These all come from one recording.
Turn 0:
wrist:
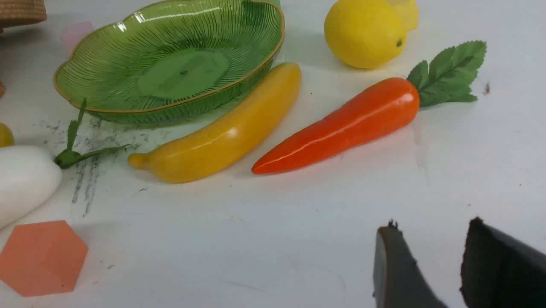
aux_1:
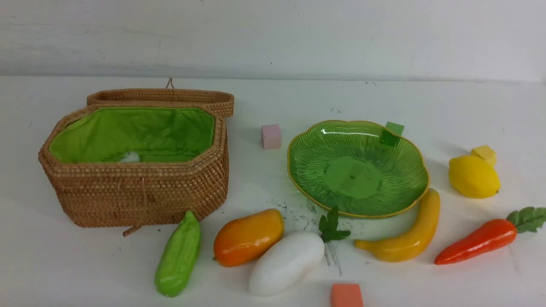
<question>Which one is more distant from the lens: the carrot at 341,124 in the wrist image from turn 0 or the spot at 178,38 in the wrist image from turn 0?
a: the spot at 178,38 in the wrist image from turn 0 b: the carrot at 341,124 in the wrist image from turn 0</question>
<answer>a</answer>
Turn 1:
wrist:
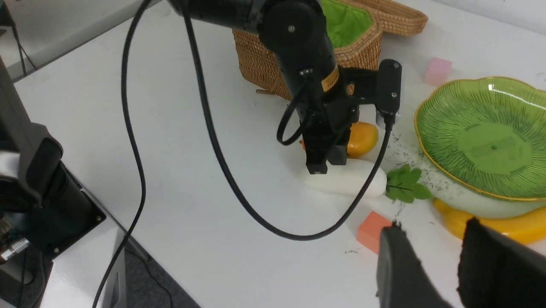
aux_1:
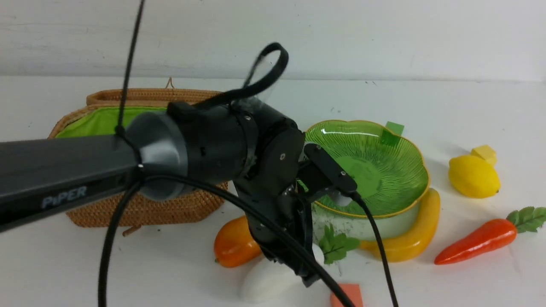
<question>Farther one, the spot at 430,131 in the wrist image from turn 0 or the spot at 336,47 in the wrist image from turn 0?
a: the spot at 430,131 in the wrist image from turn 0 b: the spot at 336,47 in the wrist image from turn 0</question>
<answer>b</answer>
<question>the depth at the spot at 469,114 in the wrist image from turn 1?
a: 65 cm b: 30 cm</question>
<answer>a</answer>
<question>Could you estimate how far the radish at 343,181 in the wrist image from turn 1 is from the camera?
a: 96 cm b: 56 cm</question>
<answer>b</answer>
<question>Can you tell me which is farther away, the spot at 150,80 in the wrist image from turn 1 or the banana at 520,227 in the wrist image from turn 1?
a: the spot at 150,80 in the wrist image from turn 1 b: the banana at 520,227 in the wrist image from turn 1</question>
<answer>a</answer>
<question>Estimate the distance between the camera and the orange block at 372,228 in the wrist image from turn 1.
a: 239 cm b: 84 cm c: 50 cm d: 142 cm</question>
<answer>c</answer>
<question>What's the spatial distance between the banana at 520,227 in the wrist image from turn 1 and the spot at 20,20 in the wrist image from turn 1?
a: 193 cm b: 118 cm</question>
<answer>b</answer>
